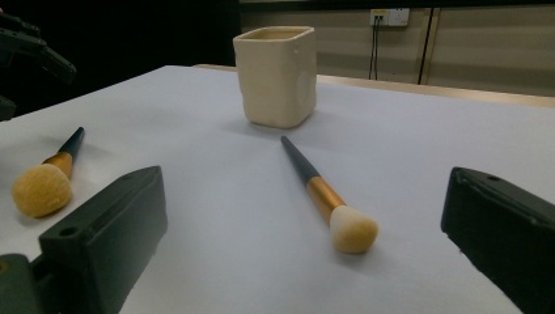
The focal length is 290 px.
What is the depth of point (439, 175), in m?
0.259
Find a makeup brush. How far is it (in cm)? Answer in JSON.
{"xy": [41, 189], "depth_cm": 24.6}
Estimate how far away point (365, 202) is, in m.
0.239
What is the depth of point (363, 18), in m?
1.388
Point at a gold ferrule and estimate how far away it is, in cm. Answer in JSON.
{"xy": [326, 199], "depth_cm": 22.1}
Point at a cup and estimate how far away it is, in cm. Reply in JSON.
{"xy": [274, 49], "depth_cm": 30.3}
